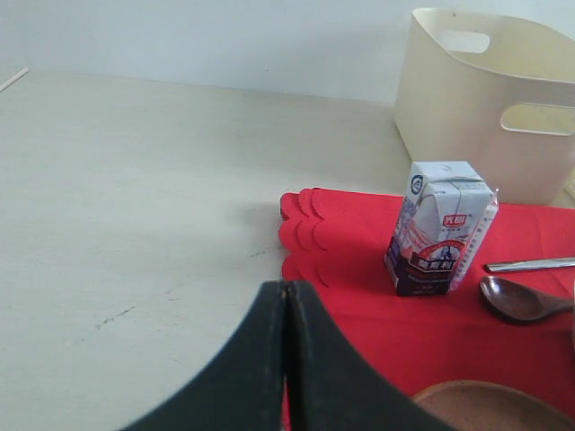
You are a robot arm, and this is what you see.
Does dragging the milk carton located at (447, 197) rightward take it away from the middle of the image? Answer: yes
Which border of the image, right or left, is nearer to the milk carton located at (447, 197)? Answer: right
